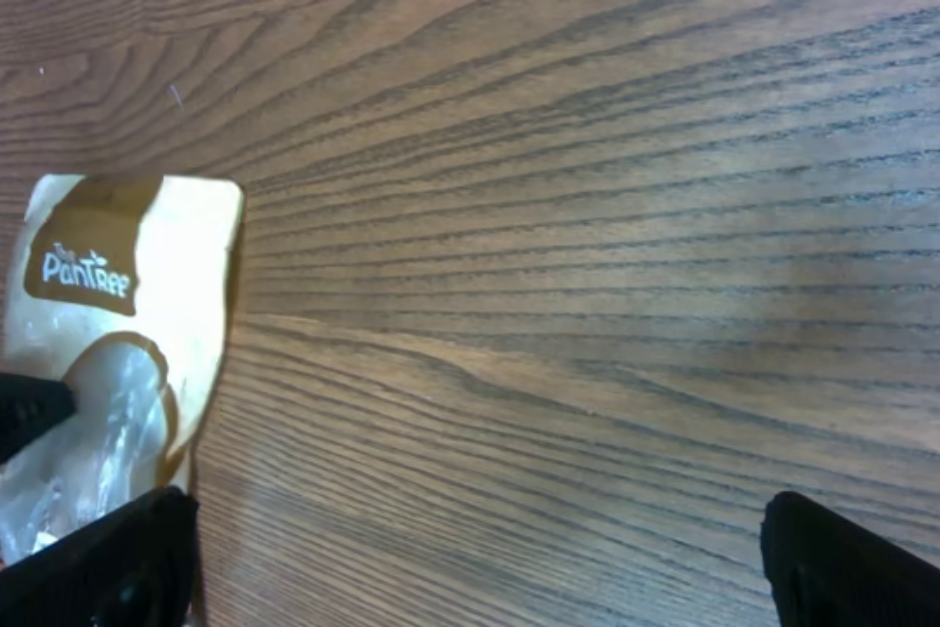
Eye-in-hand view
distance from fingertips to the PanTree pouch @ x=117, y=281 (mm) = 226
